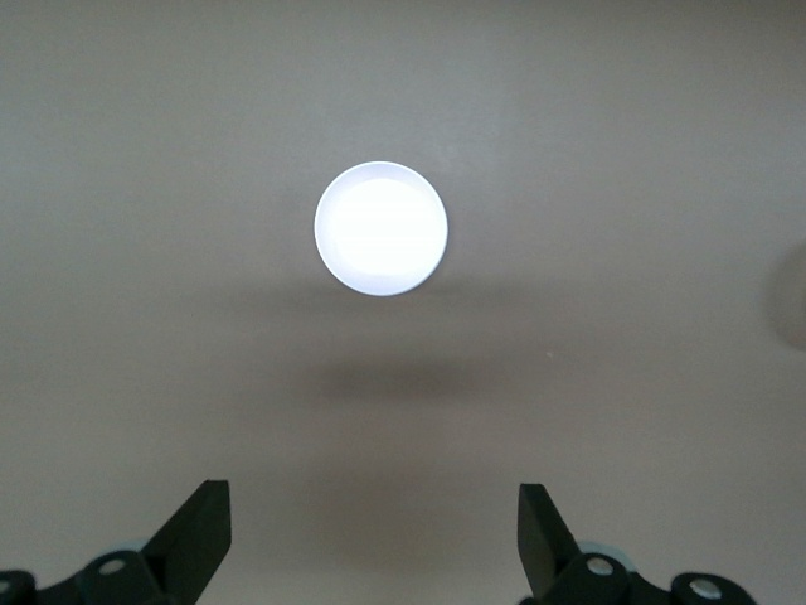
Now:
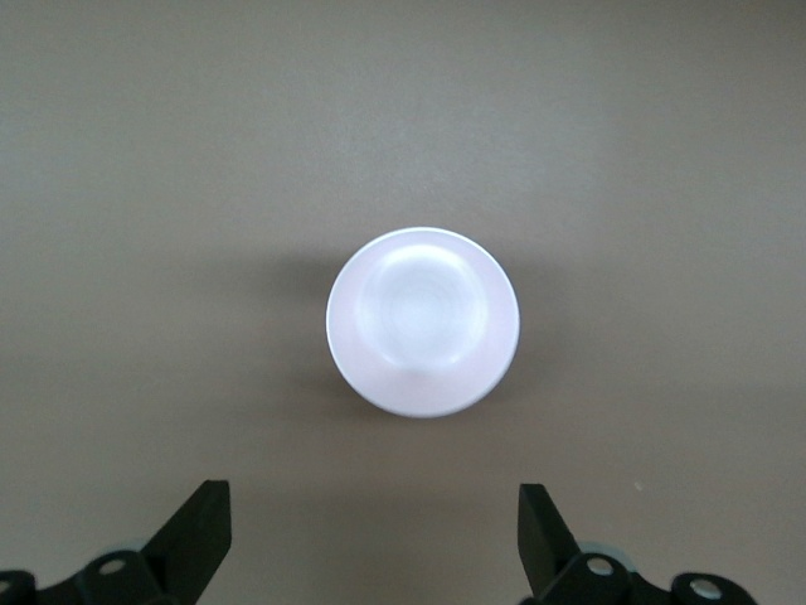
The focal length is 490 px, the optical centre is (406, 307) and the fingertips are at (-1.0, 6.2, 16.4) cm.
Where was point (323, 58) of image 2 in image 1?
[304, 50]
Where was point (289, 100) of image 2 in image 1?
[281, 80]
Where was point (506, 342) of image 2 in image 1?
[440, 246]
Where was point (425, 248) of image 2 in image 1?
[381, 179]
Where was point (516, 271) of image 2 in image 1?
[449, 196]
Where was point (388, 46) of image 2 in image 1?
[350, 39]
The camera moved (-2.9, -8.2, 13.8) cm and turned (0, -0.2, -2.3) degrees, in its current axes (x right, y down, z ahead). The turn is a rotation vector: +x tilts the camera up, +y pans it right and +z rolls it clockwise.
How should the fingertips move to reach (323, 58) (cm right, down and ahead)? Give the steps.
Same point in image 1: (304, 50)
Lens distortion: small, but the point shifts too little to triangulate reliably
Estimated depth ≈ 30.9 cm
Right of the camera ≈ -5.3 cm
Down from the camera ≈ -15.9 cm
Offset = (right, down, depth) − fingertips = (-5.3, -15.9, 30.9) − (-1.0, 6.2, 16.4) = (-4.3, -22.1, 14.5) cm
Would the fingertips close on that exact spot? no
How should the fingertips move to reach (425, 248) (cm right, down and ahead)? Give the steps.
Same point in image 1: (381, 179)
Lens distortion: small
Without the rotation = (381, 179) rotated by (0, 0.2, 2.3) degrees = (388, 178)
Disparity in y = 178 − 248 = -70 px
Pixels from centre = 178 − 307 = -129 px
Depth = (focal length × move down − pixels from centre × move ahead) ÷ disparity = (490 × (-8.2) − (-129) × 13.8) ÷ (-70) = (-4018 − (-1780.2)) ÷ (-70) = -2237.8 ÷ (-70) = 32.0 cm
Right of the camera = (x − centre x) × depth ÷ focal length = (425 − 406) × 32.0 ÷ 490 = 1.2 cm
Down from the camera = (y − centre y) × depth ÷ focal length = (248 − 307) × 32.0 ÷ 490 = -3.9 cm
Offset = (right, down, depth) − fingertips = (1.2, -3.9, 32.0) − (-1.0, 6.2, 16.4) = (2.2, -10.1, 15.6) cm
Would the fingertips close on that exact spot? no
